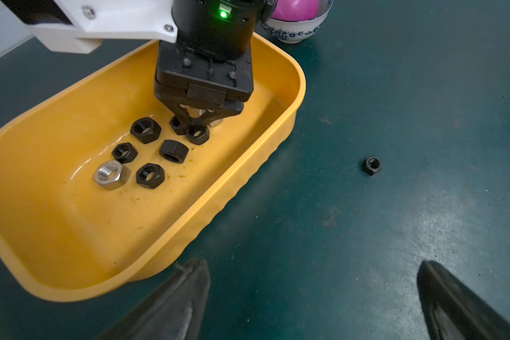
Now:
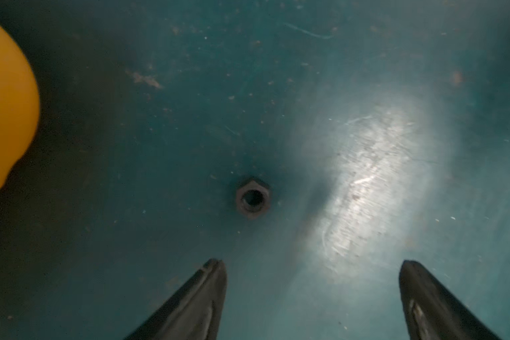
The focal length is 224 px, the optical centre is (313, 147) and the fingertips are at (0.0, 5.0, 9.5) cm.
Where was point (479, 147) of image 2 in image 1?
[484, 153]
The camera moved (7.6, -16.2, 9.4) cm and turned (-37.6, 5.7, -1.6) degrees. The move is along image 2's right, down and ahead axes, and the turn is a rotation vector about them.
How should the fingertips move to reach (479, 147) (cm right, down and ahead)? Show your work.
Match in image 1: (484, 153)
Lens distortion: small
Corrected for the turn = (484, 153) rotated by (37.6, -5.7, 1.6) degrees = (484, -4)
Disparity in y = -4 - 147 = -151 px
Pixels from centre = -4 - 147 = -151 px
Depth = (focal length * move down - pixels from centre * move ahead) / disparity = (224 * (-16.2) - (-151) * 9.4) / (-151) = (-3628.8 - (-1419.4)) / (-151) = -2209.4 / (-151) = 14.6 cm
Right of the camera = (x - centre x) * depth / focal length = (479 - 313) * 14.6 / 224 = 10.8 cm
Down from the camera = (y - centre y) * depth / focal length = (147 - 147) * 14.6 / 224 = 0.0 cm
From the fingertips = (right, down, depth) - fingertips = (10.8, 0.0, 14.6) - (0.0, 5.0, 9.5) = (10.8, -5.0, 5.1) cm
Between the fingers? no
